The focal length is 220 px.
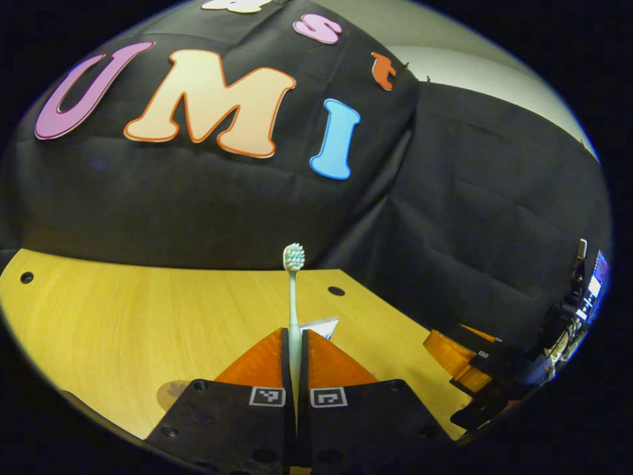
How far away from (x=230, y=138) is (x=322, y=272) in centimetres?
52.4

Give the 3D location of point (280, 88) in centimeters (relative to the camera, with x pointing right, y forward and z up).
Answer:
(-7.9, 40.1, 42.7)

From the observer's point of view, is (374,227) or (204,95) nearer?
(204,95)

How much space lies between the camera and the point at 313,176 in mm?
571

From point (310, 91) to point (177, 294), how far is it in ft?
2.174

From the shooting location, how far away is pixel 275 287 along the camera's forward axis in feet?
1.645

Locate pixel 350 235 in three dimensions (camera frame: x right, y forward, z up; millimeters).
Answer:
(128, 785, 7)

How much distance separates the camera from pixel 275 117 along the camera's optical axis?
43.0 cm

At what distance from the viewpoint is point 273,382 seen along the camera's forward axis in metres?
0.073

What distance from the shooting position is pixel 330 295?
21.28 inches

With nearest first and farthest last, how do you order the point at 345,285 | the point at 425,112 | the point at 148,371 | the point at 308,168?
the point at 148,371 < the point at 308,168 < the point at 345,285 < the point at 425,112

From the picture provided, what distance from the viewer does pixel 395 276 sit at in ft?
2.667

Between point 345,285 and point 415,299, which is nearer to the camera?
point 345,285

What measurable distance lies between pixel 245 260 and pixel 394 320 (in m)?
0.442

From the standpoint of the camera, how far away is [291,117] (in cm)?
45.8

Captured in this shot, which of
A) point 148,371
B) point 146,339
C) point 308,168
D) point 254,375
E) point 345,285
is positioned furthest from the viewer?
point 345,285

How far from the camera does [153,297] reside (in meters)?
0.295

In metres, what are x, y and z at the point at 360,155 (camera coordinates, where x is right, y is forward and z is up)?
(0.152, 0.654, 0.313)

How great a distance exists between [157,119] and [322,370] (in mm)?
499

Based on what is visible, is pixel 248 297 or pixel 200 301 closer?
pixel 200 301

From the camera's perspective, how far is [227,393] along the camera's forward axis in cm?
5.6

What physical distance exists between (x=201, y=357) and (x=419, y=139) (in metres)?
1.060

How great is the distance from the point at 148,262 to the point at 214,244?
18.1cm
